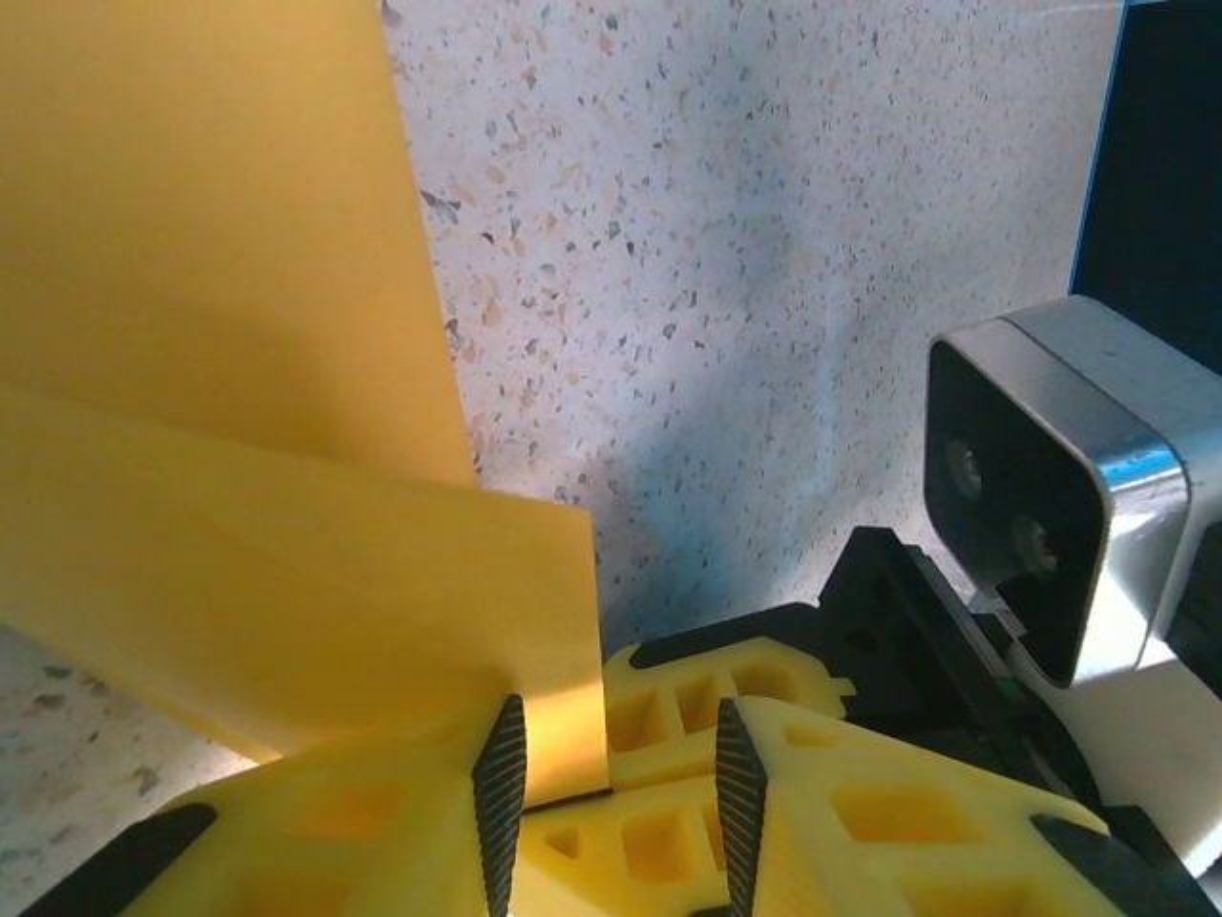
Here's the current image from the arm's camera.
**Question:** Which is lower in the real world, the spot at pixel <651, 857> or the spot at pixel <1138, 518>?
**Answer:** spot at pixel <651, 857>

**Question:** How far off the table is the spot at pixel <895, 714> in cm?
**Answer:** 5.6

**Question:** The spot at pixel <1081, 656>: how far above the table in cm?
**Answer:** 8.0

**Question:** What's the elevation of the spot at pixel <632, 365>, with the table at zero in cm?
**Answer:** 0.0

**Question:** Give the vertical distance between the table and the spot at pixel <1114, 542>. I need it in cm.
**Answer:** 8.1

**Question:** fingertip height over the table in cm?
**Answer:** 3.7

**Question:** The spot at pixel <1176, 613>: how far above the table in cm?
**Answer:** 8.9

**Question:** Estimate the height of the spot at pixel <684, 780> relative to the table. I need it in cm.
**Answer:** 3.4

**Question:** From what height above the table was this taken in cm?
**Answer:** 8.5

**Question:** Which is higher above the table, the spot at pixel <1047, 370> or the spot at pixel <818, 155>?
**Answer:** spot at pixel <1047, 370>

